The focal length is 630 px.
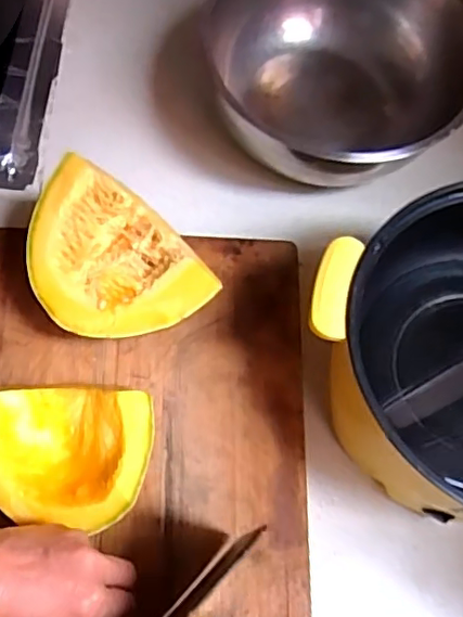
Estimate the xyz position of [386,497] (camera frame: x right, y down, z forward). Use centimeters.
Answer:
(11.7, 14.7, 49.4)

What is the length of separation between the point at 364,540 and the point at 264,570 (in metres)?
0.090

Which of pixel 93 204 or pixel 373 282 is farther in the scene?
pixel 373 282

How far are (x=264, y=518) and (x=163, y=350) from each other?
5.88 inches

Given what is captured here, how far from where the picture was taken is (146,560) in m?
0.429

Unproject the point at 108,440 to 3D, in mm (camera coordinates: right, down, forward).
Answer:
(-85, 92, 420)

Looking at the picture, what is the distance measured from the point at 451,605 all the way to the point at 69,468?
0.307 meters

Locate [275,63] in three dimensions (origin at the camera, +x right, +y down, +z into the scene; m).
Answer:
(0.039, -0.234, 0.642)

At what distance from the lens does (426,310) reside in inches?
20.01

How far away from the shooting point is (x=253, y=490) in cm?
46.8

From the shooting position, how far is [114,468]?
409mm

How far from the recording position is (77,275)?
0.452 meters

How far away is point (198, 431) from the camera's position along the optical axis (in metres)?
0.479

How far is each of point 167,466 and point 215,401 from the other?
0.207ft

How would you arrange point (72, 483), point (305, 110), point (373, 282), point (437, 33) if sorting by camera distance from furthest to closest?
point (305, 110)
point (437, 33)
point (373, 282)
point (72, 483)

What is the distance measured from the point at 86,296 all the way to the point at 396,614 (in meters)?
0.335

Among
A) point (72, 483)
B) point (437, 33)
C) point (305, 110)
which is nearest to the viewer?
point (72, 483)

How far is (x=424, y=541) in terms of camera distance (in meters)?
0.490

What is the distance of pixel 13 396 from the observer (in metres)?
0.425

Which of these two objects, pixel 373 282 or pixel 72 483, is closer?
pixel 72 483

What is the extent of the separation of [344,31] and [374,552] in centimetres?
46.4

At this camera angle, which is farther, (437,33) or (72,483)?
(437,33)

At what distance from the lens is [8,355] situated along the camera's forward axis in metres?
0.478
